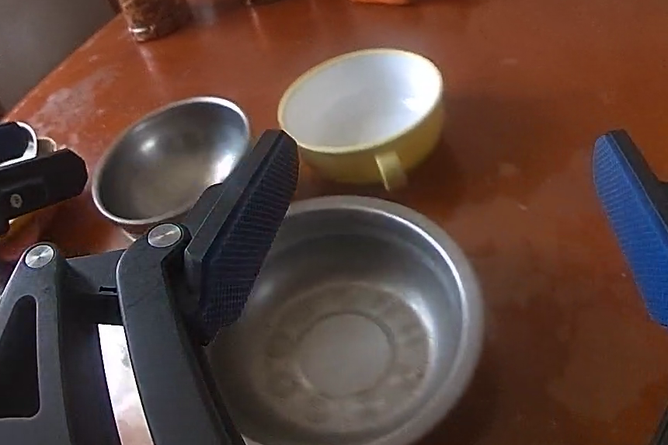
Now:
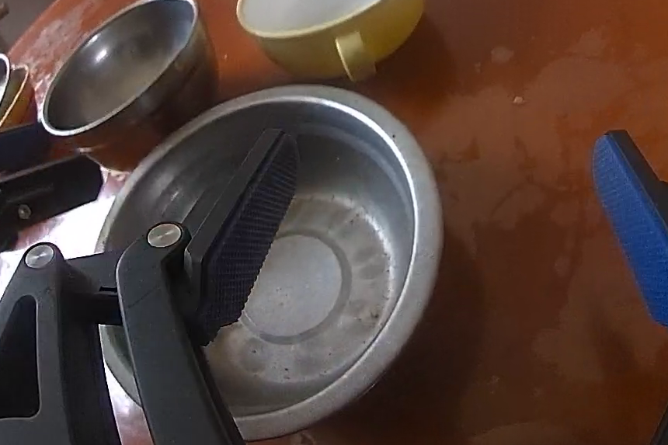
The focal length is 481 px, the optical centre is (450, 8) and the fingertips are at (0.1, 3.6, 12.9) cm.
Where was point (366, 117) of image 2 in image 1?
[401, 218]
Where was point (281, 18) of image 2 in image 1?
[321, 131]
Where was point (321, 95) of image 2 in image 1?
[363, 204]
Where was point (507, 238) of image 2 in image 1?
[521, 314]
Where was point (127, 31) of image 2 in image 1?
[172, 127]
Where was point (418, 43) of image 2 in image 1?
[436, 157]
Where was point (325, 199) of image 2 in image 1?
[368, 286]
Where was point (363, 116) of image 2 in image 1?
[398, 217]
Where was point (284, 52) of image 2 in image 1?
[328, 163]
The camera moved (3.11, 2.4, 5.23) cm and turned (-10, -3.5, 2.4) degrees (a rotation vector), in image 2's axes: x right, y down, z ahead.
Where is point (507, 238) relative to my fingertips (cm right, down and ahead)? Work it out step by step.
Match in image 1: (521, 314)
Lens distortion: too large to triangulate
Depth ~ 16.6 cm
Right of the camera ~ 2.1 cm
Down from the camera ~ 8.7 cm
Offset = (right, down, depth) - fingertips = (2.1, 8.7, 16.6) - (0.1, 3.6, 12.9) = (2.0, 5.1, 3.7) cm
Between the fingers? no
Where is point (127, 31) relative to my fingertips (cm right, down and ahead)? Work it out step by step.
Match in image 1: (172, 127)
Lens distortion: too large to triangulate
Depth ~ 25.8 cm
Right of the camera ~ -20.7 cm
Down from the camera ~ 1.5 cm
Offset = (right, down, depth) - fingertips = (-20.7, 1.5, 25.8) - (0.1, 3.6, 12.9) = (-20.8, -2.1, 12.9) cm
Between the fingers? no
